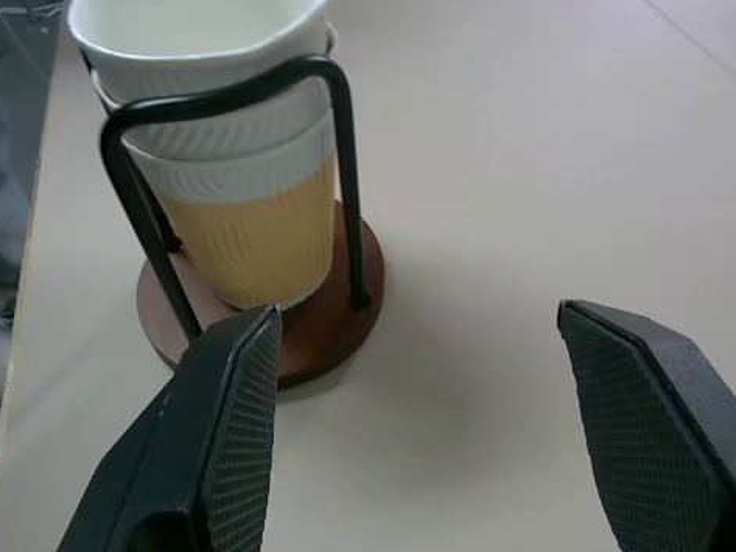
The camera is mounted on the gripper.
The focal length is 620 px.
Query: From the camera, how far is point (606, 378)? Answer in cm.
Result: 8.8 centimeters
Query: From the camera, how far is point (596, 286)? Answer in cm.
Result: 26.1 centimeters
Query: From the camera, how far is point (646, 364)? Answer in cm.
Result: 7.7 centimeters
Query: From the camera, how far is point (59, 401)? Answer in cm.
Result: 23.3 centimeters
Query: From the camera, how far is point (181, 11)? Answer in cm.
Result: 19.9 centimeters
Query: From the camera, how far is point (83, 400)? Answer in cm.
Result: 23.4 centimeters
